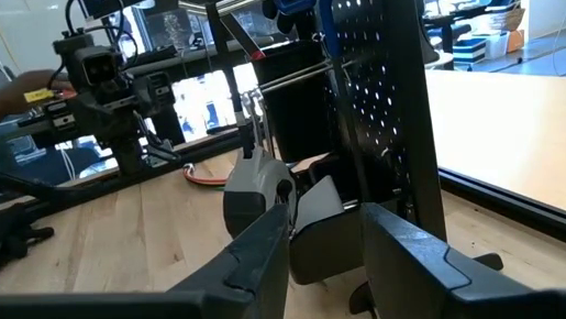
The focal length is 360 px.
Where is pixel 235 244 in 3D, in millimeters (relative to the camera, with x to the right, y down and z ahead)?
(-10, 19, 78)

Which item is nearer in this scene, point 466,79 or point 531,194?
point 531,194

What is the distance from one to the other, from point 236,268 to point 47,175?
237.0cm

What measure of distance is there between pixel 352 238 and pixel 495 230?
0.183 meters

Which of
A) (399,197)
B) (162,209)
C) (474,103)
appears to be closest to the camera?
(399,197)

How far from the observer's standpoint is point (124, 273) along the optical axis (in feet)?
1.435

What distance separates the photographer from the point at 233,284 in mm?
61

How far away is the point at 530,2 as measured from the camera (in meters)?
4.121

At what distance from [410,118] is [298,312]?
19.6 cm

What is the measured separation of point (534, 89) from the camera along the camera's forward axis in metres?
0.673

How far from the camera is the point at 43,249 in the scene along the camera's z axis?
0.549m

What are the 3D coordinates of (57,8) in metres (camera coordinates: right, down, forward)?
(-1.672, -1.123, 2.659)

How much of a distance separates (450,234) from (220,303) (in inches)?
14.45

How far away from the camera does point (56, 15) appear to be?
104.87 inches

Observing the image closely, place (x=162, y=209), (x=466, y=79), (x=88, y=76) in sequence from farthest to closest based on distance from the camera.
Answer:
(x=466, y=79) → (x=162, y=209) → (x=88, y=76)

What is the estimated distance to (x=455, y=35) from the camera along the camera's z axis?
3921 millimetres

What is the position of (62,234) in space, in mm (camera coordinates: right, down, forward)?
(-357, 122, 582)

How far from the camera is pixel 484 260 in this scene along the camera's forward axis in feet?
1.018

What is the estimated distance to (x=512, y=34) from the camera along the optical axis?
404.1 cm

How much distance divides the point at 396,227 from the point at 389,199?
193 millimetres

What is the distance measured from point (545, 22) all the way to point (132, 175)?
5.200 metres

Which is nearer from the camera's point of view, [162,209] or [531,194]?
[531,194]

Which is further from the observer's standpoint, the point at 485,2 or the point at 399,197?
the point at 485,2
